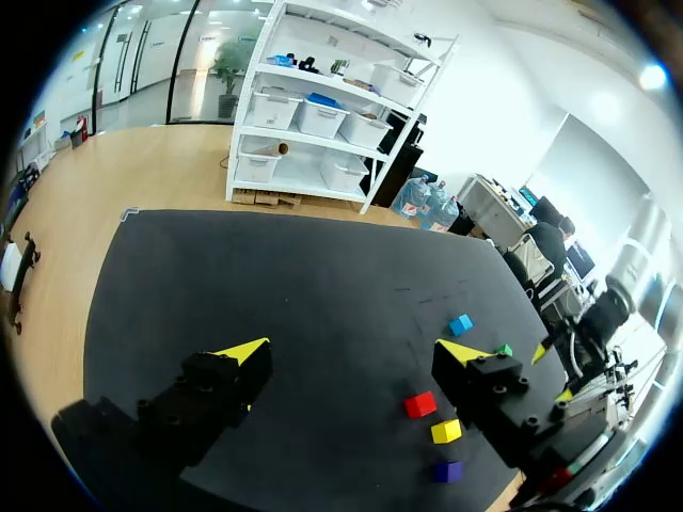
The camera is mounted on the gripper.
From where the picture was taken, pixel (276, 255) is about 35.3 centimetres away.
From where the picture was taken, pixel (345, 260) is about 40.9 centimetres away.
From where the picture was taken, pixel (314, 409) is about 22.2 centimetres away.
From where the picture was taken, pixel (370, 185) is about 181.2 centimetres away.
From where the picture was taken, pixel (491, 142) is about 211.5 centimetres away.
